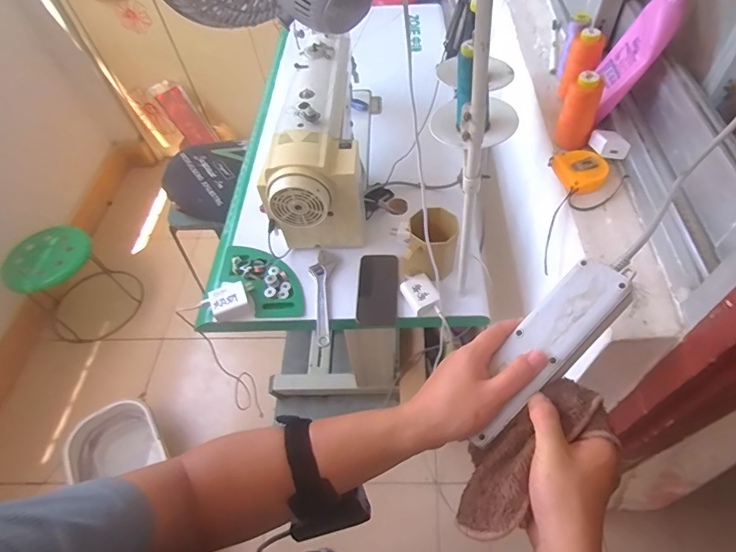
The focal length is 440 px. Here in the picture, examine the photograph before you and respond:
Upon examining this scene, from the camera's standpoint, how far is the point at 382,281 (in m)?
0.956

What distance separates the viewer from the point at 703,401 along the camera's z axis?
50.1 centimetres

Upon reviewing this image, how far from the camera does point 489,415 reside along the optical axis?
1.222 ft

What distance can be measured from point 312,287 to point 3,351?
145.7 cm

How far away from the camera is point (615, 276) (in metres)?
0.375

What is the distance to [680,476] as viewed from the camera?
934mm

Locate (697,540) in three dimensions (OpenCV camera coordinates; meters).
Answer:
(0.906, 0.728, 1.160)

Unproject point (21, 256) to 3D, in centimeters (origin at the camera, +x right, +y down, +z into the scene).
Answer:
(-112.7, -6.2, 152.0)

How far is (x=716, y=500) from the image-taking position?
1.164m

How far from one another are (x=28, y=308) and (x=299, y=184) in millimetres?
1551

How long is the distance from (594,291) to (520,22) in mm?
792

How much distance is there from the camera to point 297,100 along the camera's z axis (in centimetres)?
79.7

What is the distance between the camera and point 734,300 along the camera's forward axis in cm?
39.9

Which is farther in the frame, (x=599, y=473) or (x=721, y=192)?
(x=721, y=192)

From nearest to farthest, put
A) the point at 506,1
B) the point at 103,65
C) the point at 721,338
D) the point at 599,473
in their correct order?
the point at 599,473, the point at 721,338, the point at 506,1, the point at 103,65

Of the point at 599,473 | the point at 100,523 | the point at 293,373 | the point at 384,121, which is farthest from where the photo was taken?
the point at 293,373

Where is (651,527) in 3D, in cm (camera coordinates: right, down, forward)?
(83.3, 73.7, 124.7)

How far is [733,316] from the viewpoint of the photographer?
1.312 ft

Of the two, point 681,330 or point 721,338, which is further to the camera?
point 681,330

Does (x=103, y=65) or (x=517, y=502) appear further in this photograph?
(x=103, y=65)

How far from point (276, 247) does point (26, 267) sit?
3.804 ft

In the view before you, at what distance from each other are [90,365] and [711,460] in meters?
1.820

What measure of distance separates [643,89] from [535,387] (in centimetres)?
56.1
